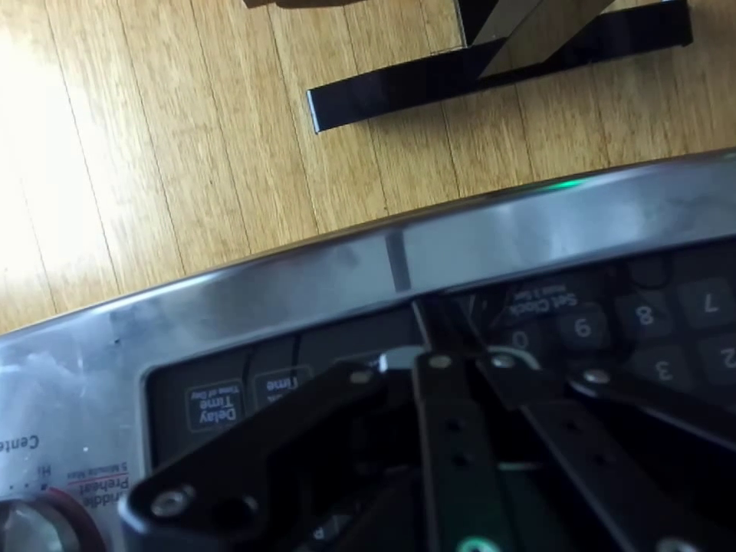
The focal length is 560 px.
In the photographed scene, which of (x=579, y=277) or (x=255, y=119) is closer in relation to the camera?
(x=579, y=277)

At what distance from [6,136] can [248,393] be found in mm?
1159

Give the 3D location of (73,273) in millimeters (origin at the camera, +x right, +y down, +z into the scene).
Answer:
(-589, -5, 1090)

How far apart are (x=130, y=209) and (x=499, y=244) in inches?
40.70

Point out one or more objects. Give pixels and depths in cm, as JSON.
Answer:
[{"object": "panel", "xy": [711, 338], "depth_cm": 17.5}]

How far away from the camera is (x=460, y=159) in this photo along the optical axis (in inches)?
41.68

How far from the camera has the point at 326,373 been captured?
0.122m

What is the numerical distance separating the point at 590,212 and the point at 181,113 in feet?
3.325

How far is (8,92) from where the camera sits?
1.060 metres

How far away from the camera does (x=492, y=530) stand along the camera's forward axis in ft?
0.240

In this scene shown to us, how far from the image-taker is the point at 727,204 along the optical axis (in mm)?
180

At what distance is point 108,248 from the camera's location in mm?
1083

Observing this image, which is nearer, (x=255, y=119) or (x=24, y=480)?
(x=24, y=480)

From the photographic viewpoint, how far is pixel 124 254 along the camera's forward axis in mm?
1084

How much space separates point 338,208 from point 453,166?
228mm

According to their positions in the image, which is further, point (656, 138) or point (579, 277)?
point (656, 138)

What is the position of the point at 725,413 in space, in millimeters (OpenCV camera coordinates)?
(68, 26, 112)

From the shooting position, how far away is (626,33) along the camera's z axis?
960 mm
